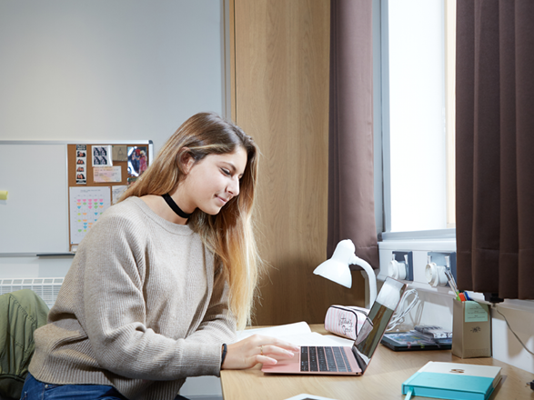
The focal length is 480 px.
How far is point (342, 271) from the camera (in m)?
1.562
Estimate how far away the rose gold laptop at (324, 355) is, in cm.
112.8
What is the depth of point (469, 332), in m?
1.127
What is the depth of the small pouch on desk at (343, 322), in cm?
146.4
